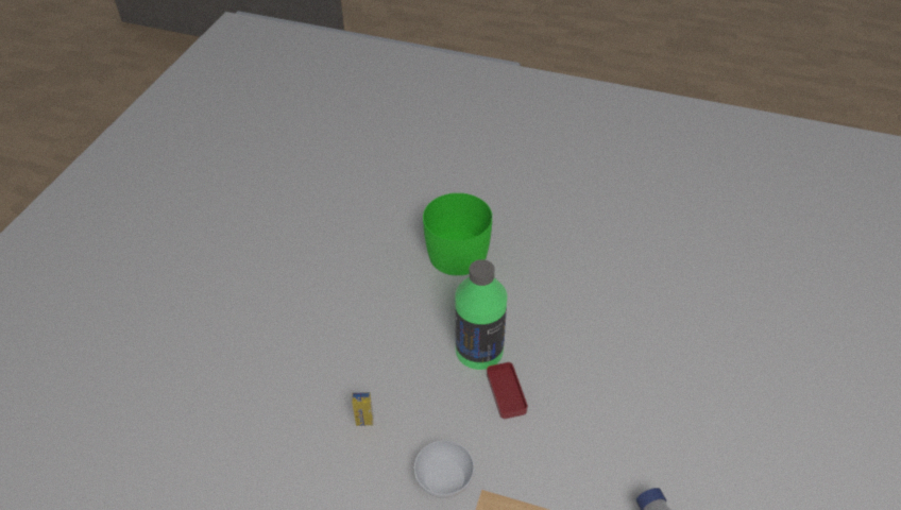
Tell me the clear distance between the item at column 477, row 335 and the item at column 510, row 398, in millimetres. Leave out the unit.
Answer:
4
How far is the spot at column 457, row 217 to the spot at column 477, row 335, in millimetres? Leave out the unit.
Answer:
253
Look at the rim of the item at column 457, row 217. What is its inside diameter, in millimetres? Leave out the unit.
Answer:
95
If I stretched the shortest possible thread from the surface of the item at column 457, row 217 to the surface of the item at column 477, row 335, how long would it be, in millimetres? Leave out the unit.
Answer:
94
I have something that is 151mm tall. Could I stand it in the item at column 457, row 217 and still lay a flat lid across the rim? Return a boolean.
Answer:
False
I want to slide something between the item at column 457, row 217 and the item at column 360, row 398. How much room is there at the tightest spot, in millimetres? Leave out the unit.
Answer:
244
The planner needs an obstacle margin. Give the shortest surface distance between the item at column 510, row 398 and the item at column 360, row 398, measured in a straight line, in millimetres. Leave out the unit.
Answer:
150
